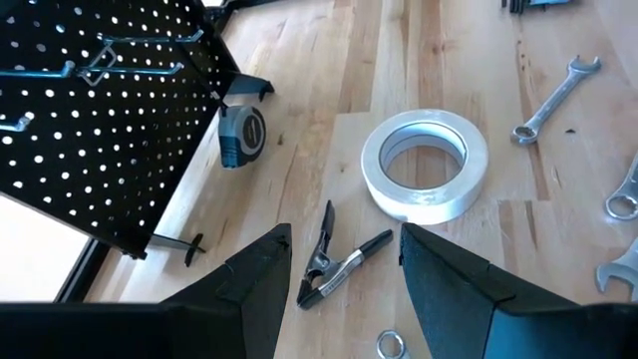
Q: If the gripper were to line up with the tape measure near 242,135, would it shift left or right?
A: Left, no doubt.
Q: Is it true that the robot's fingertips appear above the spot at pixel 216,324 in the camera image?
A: Yes.
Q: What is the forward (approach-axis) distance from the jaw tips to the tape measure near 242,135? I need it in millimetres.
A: Looks like 256 millimeters.
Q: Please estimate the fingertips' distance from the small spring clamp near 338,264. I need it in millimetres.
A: 189 millimeters away.
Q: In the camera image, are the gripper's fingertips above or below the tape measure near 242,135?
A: The gripper's fingertips appear below the tape measure near 242,135 in the camera image.
